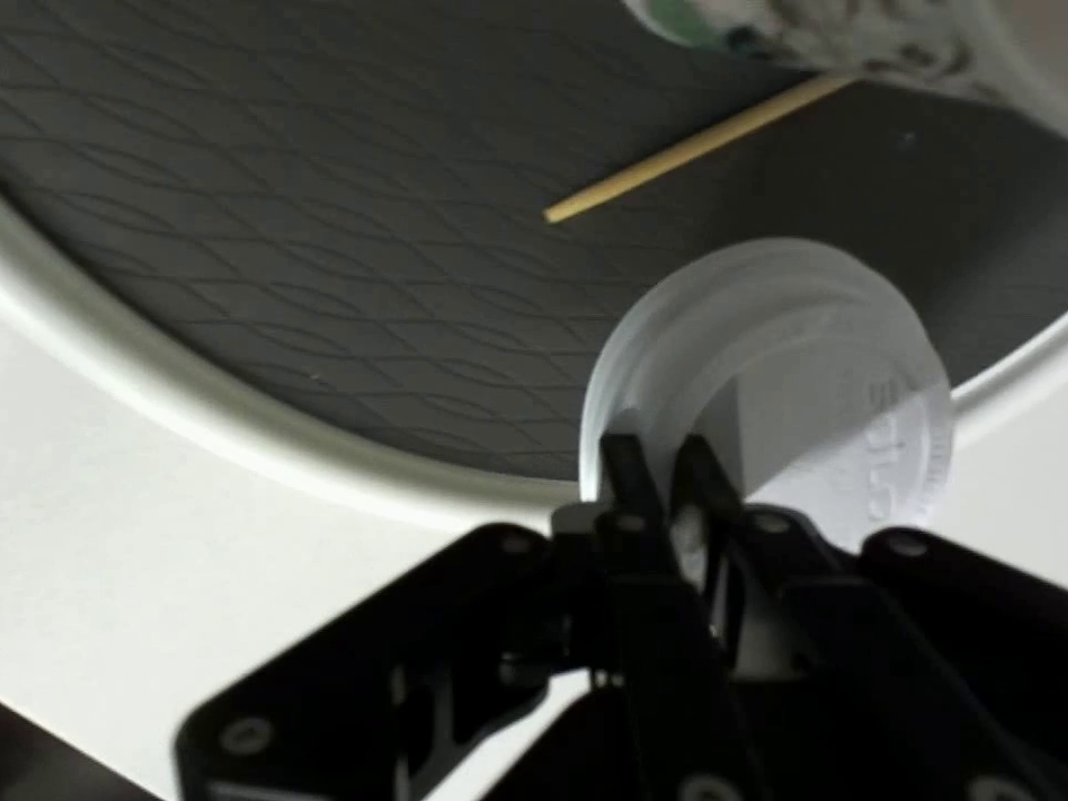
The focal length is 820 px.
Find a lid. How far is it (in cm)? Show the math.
Pixel: (810, 335)
Endpoints: (601, 352), (952, 419)
Apparent span = √((952 − 601)² + (419 − 352)²) = 357 px
Real span ≈ 7.5 cm
Distance = focal length × real span / apparent span = 820 × 7.5 / 357 = 17.2 cm
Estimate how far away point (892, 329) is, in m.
0.165
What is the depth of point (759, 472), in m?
0.169
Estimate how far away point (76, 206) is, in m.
0.173
